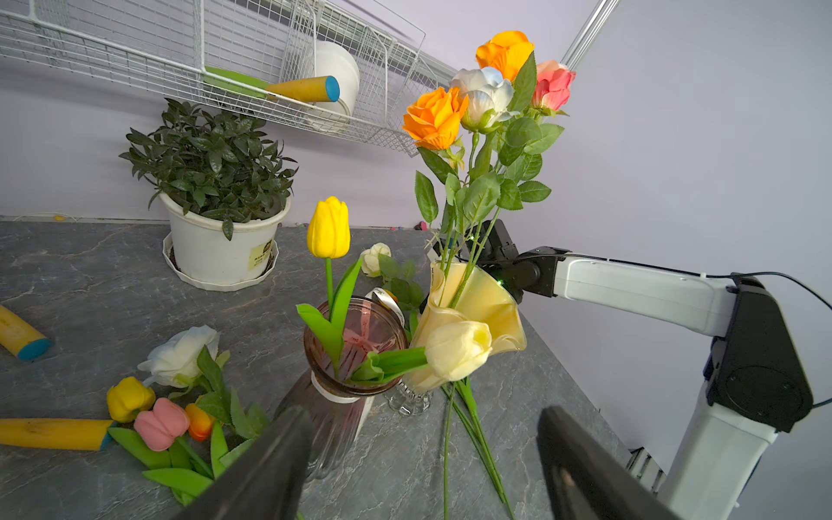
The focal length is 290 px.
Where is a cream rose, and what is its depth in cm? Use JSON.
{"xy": [375, 259], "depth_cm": 63.8}
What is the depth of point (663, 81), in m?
0.625
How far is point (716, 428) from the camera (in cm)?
31.0
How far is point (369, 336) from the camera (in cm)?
30.4
